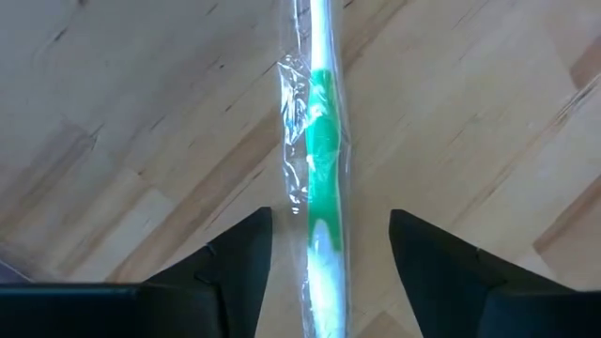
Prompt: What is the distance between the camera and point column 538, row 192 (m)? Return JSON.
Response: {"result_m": 0.13}

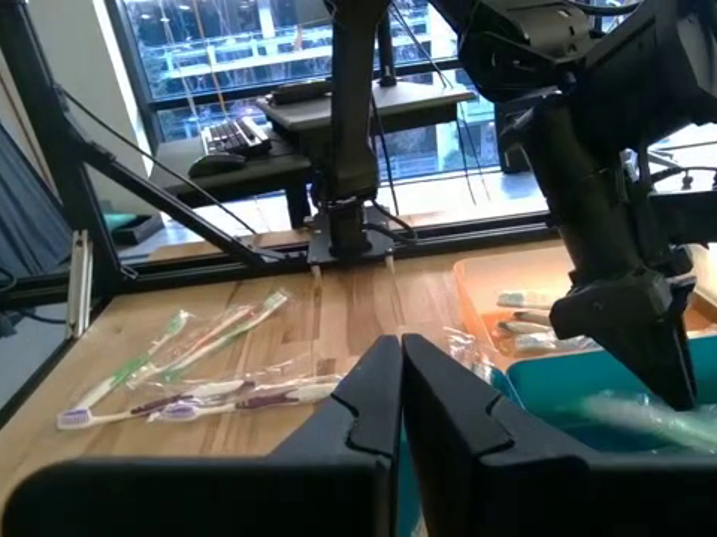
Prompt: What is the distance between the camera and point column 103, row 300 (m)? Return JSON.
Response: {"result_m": 0.70}

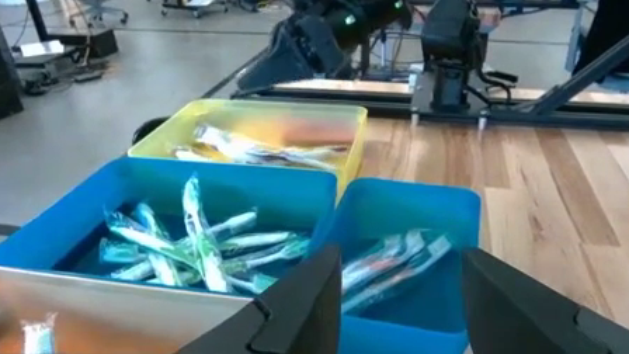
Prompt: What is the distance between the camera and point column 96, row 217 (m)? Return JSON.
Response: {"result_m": 0.49}

